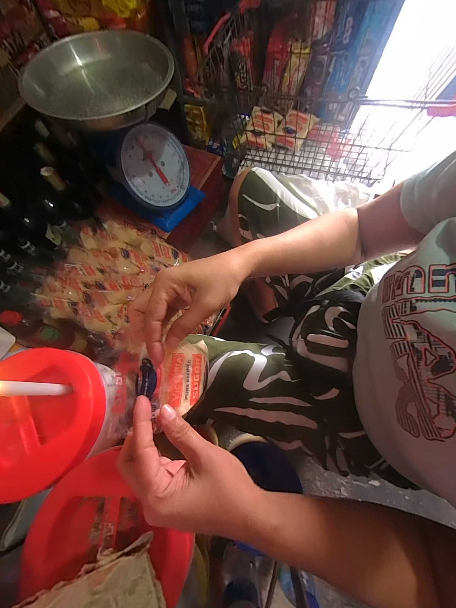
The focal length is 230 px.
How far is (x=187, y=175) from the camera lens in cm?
72.0

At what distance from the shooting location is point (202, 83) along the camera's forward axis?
735 millimetres

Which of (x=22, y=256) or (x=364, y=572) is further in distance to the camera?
(x=22, y=256)

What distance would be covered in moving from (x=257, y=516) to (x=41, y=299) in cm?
63.3

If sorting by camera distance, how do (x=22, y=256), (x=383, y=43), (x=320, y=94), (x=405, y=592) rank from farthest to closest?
(x=22, y=256)
(x=320, y=94)
(x=383, y=43)
(x=405, y=592)

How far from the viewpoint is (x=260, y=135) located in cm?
61.9

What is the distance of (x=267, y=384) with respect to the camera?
1.099 feet

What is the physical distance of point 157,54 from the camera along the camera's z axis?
525 millimetres

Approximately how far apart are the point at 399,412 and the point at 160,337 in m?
0.212

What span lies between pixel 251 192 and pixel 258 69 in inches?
18.87

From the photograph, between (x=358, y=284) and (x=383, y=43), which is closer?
(x=358, y=284)

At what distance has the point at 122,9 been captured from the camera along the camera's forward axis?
1.819ft

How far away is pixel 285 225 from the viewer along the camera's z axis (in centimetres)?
42.7

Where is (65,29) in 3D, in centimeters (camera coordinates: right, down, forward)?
(-41.1, -69.6, 57.9)

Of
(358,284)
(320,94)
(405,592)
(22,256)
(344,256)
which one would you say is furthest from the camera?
(22,256)

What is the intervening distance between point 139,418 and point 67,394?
0.175 meters

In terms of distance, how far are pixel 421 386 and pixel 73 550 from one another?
371mm

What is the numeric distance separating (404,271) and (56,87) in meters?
0.747

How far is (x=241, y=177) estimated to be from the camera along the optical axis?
439mm

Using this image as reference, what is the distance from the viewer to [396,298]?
201mm

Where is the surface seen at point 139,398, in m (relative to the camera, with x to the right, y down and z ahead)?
(-0.077, 0.082, 0.198)

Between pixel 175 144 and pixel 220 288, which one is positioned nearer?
pixel 220 288

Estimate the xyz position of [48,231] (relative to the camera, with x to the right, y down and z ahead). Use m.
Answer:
(-0.603, -0.243, 0.770)
